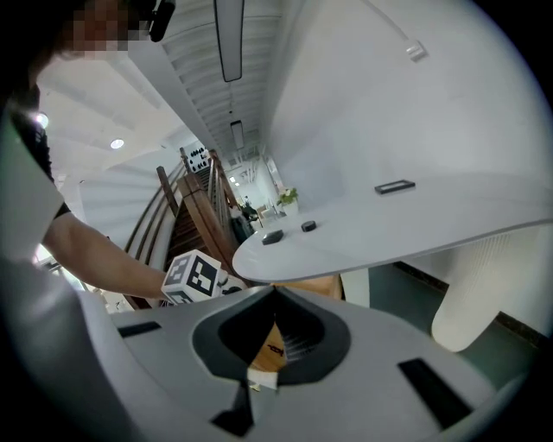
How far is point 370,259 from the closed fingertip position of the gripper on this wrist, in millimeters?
188

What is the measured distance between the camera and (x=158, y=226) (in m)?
1.916

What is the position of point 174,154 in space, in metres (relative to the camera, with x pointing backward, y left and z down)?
(-3.754, 3.821, -2.464)

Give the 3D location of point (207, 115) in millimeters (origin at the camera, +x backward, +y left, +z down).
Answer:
(-1755, 1244, -1862)

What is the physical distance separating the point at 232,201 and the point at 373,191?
275.6 centimetres

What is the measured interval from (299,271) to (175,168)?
4910mm

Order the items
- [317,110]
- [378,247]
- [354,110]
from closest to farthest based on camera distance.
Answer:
[378,247] < [354,110] < [317,110]

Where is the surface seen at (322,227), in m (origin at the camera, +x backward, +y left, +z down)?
(-0.406, -0.143, 0.022)

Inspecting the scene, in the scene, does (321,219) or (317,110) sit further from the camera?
(317,110)

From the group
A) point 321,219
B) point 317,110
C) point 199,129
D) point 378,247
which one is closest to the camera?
point 378,247

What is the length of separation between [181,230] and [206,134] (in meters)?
1.932

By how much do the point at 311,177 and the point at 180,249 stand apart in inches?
95.27

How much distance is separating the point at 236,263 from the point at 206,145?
2.956m

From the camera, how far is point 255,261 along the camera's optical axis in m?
0.372

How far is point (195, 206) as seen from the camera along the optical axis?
910 millimetres

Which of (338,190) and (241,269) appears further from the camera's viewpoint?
(338,190)

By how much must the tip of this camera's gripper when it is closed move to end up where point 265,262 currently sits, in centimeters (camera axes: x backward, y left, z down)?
(-23.7, 2.7, 6.0)

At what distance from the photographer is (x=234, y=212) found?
2.527 metres

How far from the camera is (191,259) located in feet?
0.612

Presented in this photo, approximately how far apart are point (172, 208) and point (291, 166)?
2.824 metres

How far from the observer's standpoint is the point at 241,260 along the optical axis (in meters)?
0.412

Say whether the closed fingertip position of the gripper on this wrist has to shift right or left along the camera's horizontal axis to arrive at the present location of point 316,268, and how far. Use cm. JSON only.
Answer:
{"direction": "right", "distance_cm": 8.1}

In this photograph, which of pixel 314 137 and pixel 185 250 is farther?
pixel 185 250

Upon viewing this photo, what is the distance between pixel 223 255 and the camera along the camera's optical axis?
3.336 feet

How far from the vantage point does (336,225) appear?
375mm

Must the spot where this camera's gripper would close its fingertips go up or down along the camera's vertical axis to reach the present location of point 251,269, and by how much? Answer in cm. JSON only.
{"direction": "down", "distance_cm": 7.9}

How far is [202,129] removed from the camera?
5.926ft
